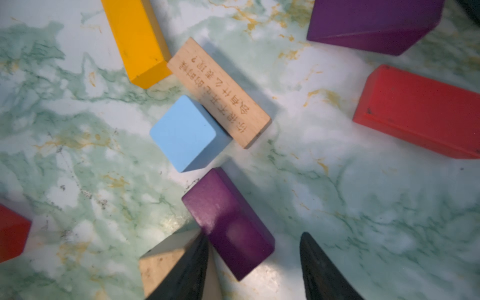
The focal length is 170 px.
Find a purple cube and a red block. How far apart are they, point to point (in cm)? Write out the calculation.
Purple cube: at (240, 238), depth: about 10.3 cm
Red block: at (414, 107), depth: about 9.3 cm
Difference across the image: about 12.0 cm
Depth difference = 10.3 - 9.3 = 1.0 cm
Distance = sqrt(difference across the image^2 + depth difference^2) = sqrt(12.0^2 + 1.0^2) = 12.0 cm
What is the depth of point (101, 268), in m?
0.129
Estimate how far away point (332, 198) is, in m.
0.110
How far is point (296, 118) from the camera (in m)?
0.116
